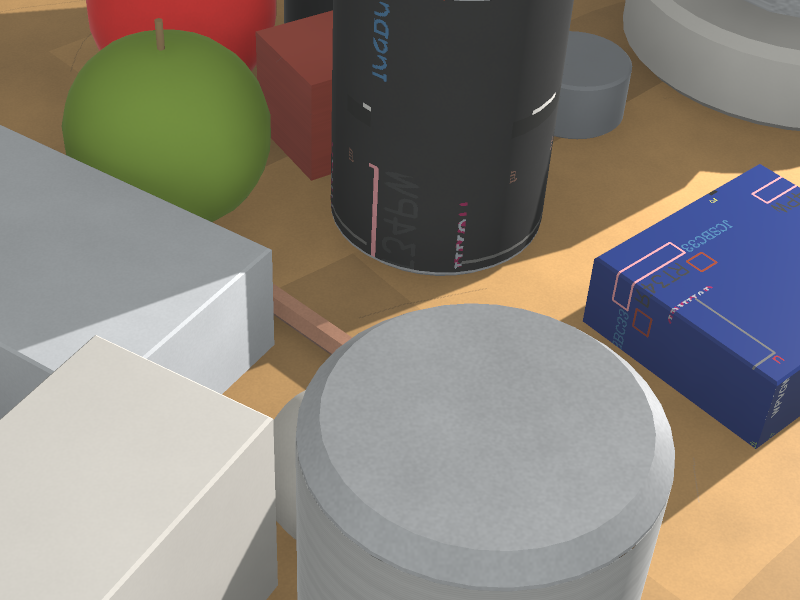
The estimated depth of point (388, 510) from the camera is 21.2 centimeters.
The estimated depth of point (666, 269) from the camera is 40.7 centimeters.
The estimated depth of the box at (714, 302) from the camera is 39.7 centimeters.
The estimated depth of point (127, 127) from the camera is 41.1 centimeters.
